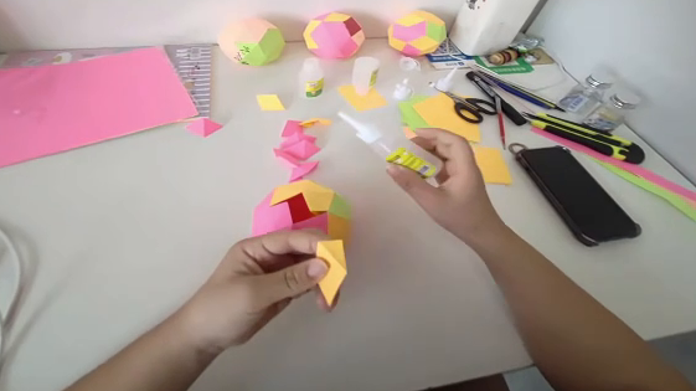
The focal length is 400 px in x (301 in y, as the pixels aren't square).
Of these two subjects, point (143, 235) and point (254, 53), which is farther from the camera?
point (254, 53)

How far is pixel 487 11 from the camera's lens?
534mm

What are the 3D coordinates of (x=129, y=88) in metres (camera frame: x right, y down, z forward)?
(-0.304, -0.190, 0.510)

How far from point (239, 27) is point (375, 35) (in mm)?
235

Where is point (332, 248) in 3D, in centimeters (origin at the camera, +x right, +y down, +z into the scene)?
(-1.0, 4.3, 29.2)

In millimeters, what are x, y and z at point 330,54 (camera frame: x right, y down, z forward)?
(-27, -283, 562)

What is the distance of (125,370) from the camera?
313 mm

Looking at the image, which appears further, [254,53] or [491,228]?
[254,53]

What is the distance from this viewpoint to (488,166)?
20.25 inches

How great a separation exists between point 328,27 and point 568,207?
17.12 inches

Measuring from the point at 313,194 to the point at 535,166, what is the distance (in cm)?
29.5

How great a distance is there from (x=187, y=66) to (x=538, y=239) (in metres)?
0.548

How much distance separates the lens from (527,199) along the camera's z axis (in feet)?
1.588

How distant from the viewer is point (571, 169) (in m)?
0.511

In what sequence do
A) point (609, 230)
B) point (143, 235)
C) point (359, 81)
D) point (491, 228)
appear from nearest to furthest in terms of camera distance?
point (491, 228) → point (143, 235) → point (609, 230) → point (359, 81)

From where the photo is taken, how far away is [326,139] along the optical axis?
50.2 centimetres

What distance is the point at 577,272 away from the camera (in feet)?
1.446

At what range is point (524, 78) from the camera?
61.6 centimetres

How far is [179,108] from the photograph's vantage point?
50.6 cm

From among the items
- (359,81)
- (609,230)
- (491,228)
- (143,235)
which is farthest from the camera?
(359,81)

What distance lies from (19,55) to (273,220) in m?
0.578

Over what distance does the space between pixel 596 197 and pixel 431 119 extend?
224mm
